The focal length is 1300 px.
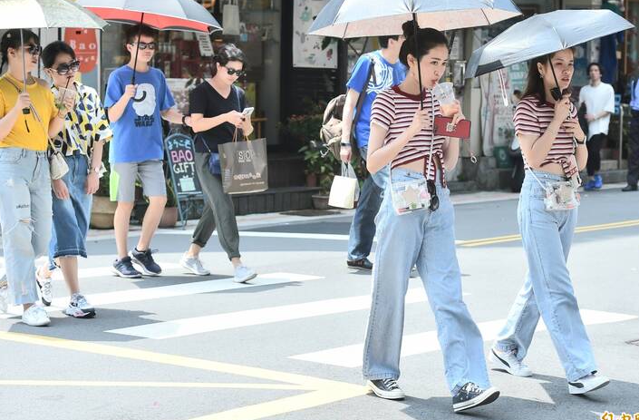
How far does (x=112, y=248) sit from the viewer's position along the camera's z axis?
12393 millimetres

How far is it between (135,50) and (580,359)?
4897mm

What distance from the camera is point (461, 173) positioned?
19560 millimetres

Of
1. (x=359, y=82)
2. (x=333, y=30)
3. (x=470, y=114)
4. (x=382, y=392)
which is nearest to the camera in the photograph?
(x=382, y=392)

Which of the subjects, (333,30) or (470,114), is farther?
(470,114)

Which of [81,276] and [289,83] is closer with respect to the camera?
[81,276]

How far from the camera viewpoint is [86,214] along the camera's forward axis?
9.13 meters

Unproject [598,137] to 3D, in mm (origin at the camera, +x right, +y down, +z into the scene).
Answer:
(4300, -1117, 19947)

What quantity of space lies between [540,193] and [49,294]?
12.9 ft

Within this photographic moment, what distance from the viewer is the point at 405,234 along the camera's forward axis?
6349mm

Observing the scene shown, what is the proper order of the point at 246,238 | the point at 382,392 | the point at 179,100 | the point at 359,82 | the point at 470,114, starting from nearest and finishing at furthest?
the point at 382,392 < the point at 359,82 < the point at 246,238 < the point at 179,100 < the point at 470,114

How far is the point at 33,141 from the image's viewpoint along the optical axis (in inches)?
322

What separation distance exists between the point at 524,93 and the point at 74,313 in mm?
3573

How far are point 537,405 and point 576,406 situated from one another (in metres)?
0.19

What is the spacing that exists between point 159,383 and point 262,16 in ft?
38.0

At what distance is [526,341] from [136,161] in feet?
14.0

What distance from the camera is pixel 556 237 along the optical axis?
22.0 feet

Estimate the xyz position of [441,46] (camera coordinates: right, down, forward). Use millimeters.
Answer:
(600, -800, 6346)

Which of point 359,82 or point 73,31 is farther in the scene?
point 73,31

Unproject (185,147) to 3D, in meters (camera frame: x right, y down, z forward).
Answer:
(-1.49, -0.69, 14.35)

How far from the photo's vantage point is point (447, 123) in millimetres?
6384

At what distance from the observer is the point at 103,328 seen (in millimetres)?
8404

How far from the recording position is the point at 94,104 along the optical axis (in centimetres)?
922
